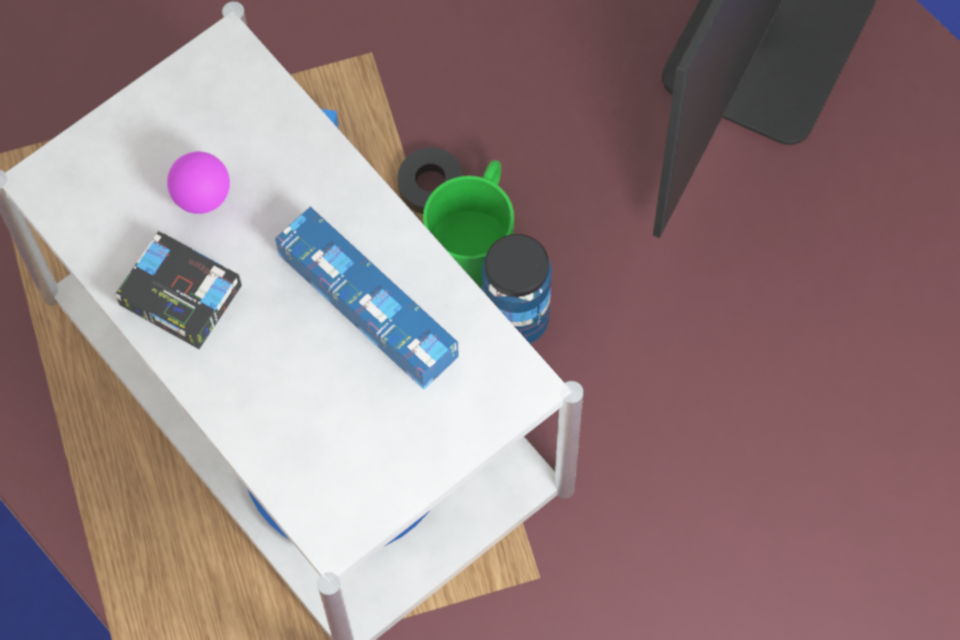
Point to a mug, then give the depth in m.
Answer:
[470, 218], 2.491 m

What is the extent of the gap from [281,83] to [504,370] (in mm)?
351

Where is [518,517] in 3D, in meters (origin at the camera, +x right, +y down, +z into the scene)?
(0.038, 0.194, 2.359)

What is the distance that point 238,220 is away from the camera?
218.4 cm

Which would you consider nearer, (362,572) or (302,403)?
(302,403)

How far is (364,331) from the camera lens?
83.92 inches

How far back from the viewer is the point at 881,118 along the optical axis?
2.533 m

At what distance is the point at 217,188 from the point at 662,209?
1.493ft

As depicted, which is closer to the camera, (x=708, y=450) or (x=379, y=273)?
(x=379, y=273)

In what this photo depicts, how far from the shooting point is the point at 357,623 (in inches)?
91.43

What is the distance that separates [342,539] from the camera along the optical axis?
2.074 meters

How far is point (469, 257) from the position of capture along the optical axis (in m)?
2.389

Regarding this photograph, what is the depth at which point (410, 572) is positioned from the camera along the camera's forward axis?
234.0cm

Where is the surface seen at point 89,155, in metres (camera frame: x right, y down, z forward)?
(-0.359, -0.151, 2.209)

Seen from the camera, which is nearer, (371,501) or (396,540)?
(371,501)

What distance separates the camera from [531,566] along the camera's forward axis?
235.9cm

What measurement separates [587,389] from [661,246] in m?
0.175

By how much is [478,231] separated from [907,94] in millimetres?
480
